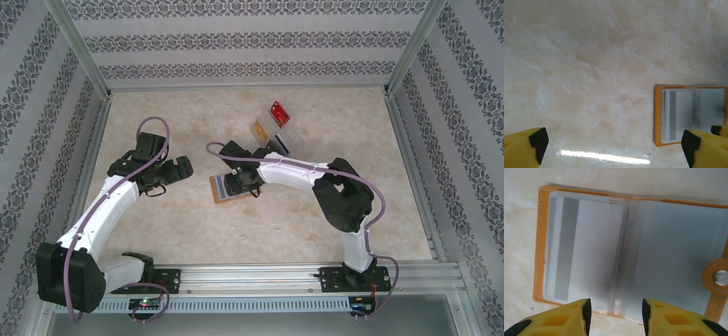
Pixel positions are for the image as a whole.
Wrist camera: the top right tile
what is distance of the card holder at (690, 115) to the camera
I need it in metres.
0.247 metres.
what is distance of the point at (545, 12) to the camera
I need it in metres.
0.195 metres.
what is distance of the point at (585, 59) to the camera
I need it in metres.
0.210 metres.
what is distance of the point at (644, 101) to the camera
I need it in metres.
0.236 metres.
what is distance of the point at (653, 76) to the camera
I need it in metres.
0.240 metres.
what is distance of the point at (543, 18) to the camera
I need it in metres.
0.194 metres.
